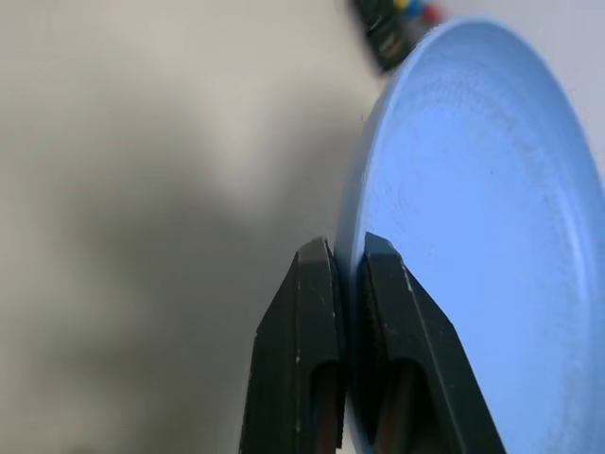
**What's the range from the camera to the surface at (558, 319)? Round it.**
The surface at (558, 319) sits about 19 cm away.

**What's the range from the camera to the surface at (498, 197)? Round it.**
The surface at (498, 197) sits about 17 cm away.

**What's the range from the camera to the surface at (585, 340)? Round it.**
The surface at (585, 340) sits about 19 cm away.

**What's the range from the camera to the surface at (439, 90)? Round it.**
The surface at (439, 90) sits about 14 cm away.

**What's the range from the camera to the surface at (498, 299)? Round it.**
The surface at (498, 299) sits about 17 cm away.

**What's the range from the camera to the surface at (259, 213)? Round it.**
The surface at (259, 213) sits about 19 cm away.

